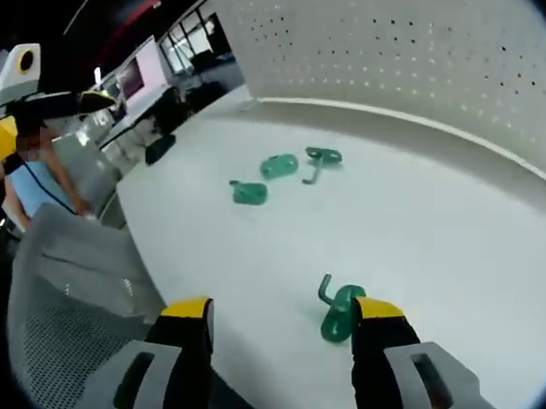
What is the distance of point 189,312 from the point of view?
0.279 ft

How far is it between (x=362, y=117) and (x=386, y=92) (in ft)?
0.188

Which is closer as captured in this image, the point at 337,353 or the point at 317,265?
the point at 337,353

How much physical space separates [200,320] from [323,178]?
0.184 m

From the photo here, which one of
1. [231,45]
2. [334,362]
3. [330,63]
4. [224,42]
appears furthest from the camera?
[224,42]

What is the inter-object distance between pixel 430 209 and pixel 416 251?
0.048 meters

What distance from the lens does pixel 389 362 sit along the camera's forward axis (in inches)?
1.72

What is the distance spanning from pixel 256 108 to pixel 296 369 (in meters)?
0.456

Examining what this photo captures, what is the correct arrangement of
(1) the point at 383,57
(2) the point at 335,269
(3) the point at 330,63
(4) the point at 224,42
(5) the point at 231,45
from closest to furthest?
1. (2) the point at 335,269
2. (1) the point at 383,57
3. (3) the point at 330,63
4. (5) the point at 231,45
5. (4) the point at 224,42

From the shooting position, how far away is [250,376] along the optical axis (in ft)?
0.369

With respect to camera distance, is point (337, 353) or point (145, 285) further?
point (145, 285)

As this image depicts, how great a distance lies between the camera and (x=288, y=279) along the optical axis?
0.158 meters

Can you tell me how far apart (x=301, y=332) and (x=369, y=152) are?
0.678ft

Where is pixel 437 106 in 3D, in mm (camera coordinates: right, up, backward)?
(225, 136, -192)

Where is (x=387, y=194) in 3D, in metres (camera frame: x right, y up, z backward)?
(0.111, 0.010, -0.179)

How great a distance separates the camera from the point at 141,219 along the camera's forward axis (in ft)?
0.952

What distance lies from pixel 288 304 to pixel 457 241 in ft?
0.505

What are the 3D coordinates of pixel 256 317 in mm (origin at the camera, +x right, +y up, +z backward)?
(-14, -89, -144)

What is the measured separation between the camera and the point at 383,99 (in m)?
0.251

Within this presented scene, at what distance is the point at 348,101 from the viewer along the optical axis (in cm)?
30.0

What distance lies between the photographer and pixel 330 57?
25.4 centimetres

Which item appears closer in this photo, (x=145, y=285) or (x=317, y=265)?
(x=317, y=265)

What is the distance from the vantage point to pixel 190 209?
25.9 cm
